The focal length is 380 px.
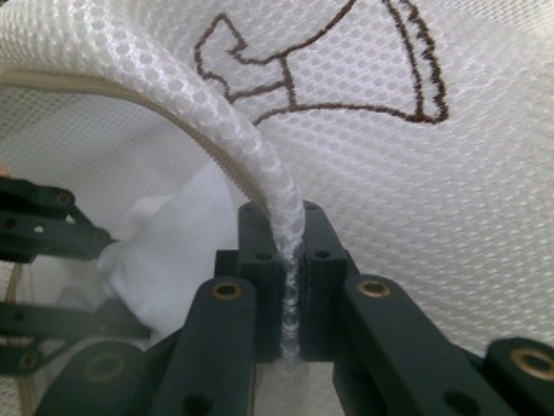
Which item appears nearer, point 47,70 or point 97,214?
point 47,70

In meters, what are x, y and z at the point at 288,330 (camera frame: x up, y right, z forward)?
(-0.027, 0.002, 0.084)

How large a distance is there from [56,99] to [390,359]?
30.3 cm

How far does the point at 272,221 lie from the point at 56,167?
0.219m

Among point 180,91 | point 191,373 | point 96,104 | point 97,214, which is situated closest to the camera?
point 191,373

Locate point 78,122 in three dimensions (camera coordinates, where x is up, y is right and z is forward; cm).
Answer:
(6.5, -15.0, 27.2)

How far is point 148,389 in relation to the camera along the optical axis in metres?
0.052

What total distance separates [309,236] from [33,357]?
4.69 inches

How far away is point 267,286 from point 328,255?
14 millimetres

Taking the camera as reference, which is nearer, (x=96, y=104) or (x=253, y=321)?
(x=253, y=321)

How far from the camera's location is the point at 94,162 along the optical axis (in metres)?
0.246

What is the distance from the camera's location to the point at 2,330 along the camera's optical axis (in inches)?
4.94

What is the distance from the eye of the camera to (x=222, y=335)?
58 mm

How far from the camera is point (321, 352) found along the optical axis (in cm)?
8.0

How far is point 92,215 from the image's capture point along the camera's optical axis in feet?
0.727

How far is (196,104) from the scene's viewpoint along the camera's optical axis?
0.076 meters

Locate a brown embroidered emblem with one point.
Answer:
(328, 66)

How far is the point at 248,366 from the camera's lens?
5.2 cm
